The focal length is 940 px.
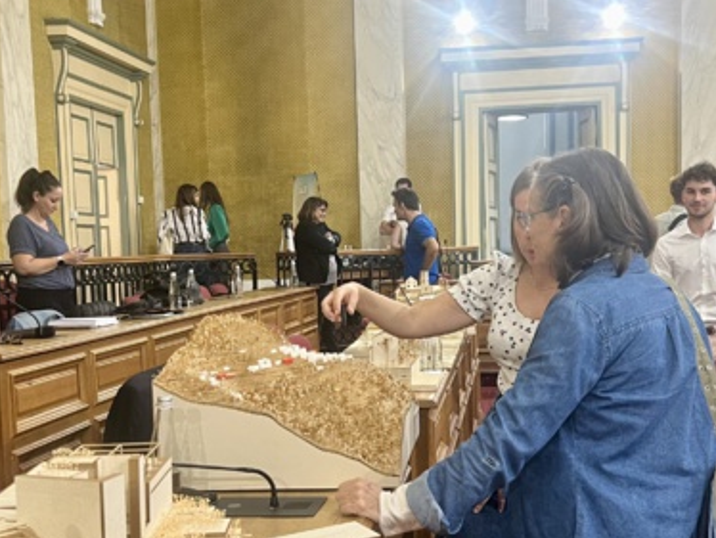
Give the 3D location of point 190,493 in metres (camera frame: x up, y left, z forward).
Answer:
(-0.43, 0.32, 1.78)

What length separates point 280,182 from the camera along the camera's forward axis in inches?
471

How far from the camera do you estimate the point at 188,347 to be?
1.97 metres

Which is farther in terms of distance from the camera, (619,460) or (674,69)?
(674,69)

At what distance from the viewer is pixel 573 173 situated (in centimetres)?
175

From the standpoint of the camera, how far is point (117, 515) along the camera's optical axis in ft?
3.41

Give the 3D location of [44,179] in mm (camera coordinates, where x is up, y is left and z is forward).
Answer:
(462, 1622, 4968)

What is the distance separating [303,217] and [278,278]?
2493 mm

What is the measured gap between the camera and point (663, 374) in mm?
1620

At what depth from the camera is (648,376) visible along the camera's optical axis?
5.27 ft

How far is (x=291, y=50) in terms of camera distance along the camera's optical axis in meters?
11.9

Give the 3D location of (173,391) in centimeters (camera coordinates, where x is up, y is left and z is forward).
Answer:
(-24, 36, 184)

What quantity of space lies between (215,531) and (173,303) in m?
4.86

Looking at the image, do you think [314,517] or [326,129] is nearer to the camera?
[314,517]

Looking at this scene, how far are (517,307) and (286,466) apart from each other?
1.06 metres

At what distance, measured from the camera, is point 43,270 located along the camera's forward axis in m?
4.93

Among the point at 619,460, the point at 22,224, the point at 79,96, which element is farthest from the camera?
the point at 79,96

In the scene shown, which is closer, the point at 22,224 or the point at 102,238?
the point at 22,224

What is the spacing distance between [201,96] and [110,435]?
33.4 feet

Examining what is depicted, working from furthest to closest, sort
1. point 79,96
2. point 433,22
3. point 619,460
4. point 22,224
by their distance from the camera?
point 433,22 > point 79,96 > point 22,224 > point 619,460

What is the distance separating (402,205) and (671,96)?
219 inches

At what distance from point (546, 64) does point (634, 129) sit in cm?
131

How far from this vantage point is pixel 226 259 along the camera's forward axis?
999cm
